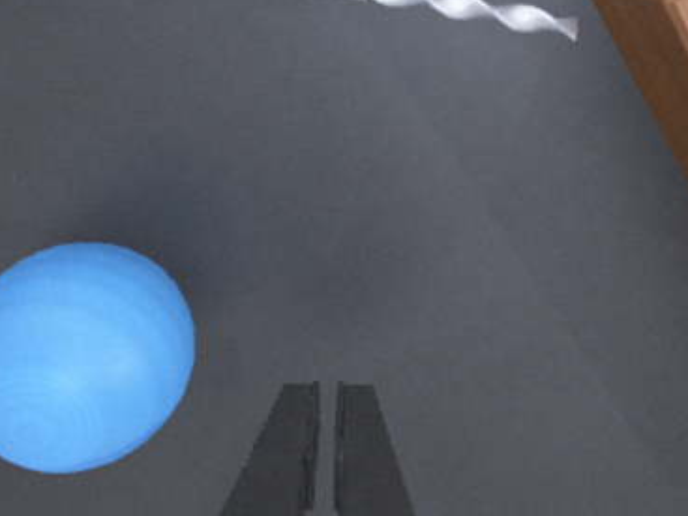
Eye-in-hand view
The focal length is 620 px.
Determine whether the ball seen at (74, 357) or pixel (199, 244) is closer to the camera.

the ball seen at (74, 357)

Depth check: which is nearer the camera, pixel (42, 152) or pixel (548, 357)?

pixel (42, 152)

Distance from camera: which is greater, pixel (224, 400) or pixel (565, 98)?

pixel (224, 400)

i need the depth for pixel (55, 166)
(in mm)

approximately 122 millimeters

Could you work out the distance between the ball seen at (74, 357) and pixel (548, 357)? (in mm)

approximately 98 millimeters

